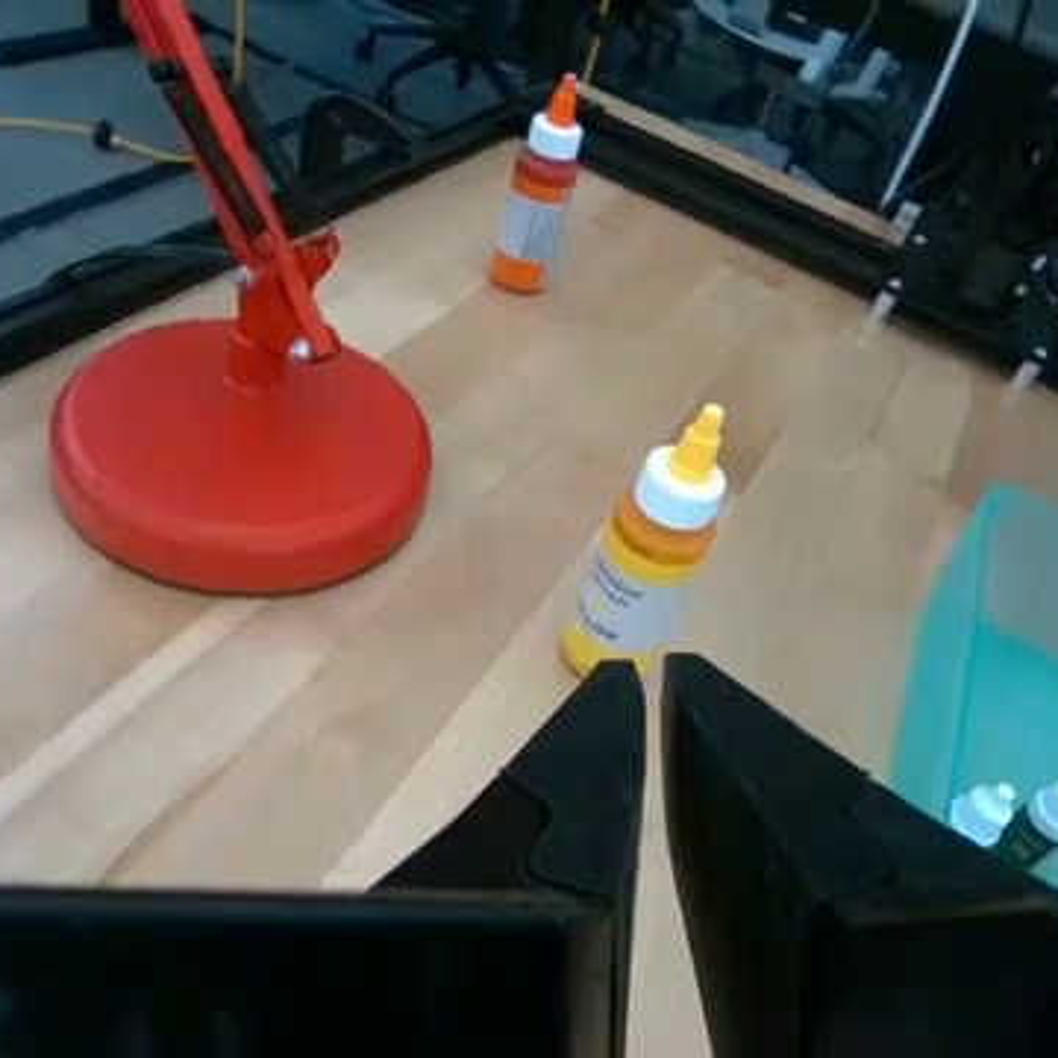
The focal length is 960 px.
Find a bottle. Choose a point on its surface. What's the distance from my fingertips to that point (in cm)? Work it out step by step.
Where the fingertips would meet: at (626, 705), depth ≈ 11.0 cm
Bottle: at (656, 539), depth ≈ 31.6 cm
Ahead = object depth - fingertip depth = 31.6 - 11.0 = 20.6 cm
Right of the fingertips ≈ 2.9 cm
Down from the fingertips ≈ -1.9 cm
Straight-line distance = √(ahead² + right² + down²) = √(20.6² + 2.9² + (-1.9)²) = 20.9 cm
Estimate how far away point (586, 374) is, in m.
0.52
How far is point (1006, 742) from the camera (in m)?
0.39
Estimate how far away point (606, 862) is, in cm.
6.1
